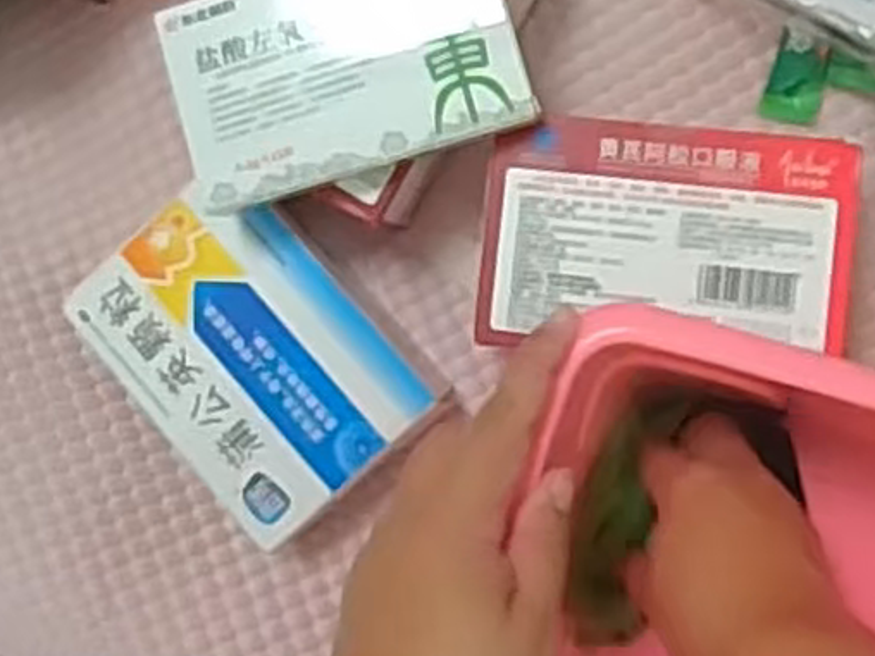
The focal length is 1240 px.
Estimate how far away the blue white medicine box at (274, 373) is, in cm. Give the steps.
Endpoints: (145, 224), (364, 478)
Physical span ≈ 14.4 cm
Apparent span = sqrt((364 - 145)^2 + (478 - 224)^2) = 335 px
Depth = focal length * physical span / apparent span = 1240 * 14.4 / 335 = 53.3 cm
